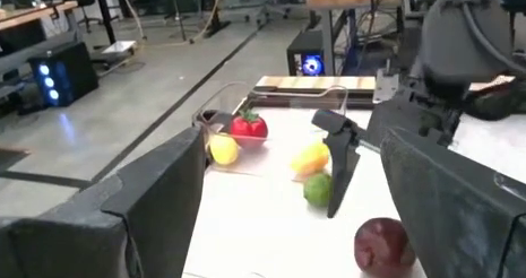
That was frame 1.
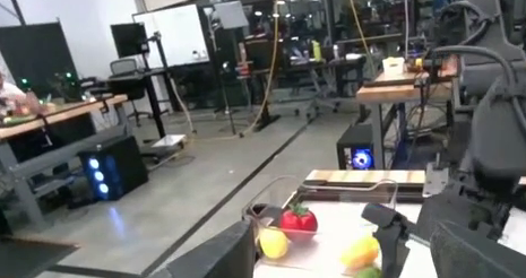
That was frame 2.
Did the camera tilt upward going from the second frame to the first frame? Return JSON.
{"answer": "no"}

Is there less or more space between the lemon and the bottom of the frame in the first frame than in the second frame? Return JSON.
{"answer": "more"}

